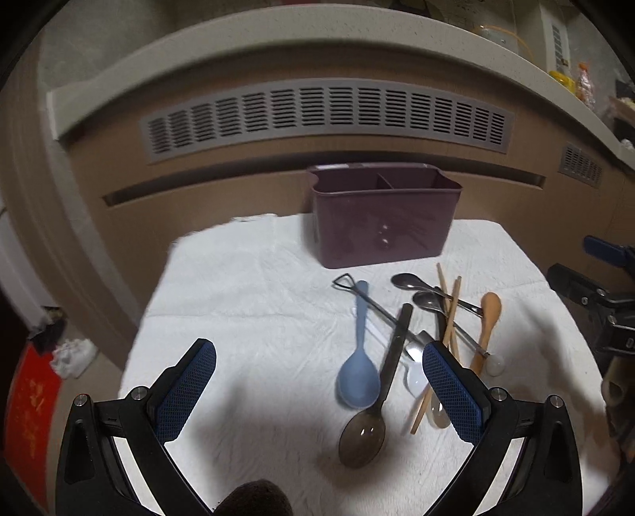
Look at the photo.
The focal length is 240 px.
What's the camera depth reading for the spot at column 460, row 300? 0.244 metres
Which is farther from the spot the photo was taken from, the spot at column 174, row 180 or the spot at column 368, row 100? the spot at column 174, row 180
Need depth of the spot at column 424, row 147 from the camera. 0.294 metres
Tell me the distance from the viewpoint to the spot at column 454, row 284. 0.266 metres
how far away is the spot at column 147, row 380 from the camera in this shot 0.183 metres
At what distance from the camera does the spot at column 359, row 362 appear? 0.198 metres
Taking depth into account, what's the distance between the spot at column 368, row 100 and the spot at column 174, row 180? 0.304 metres
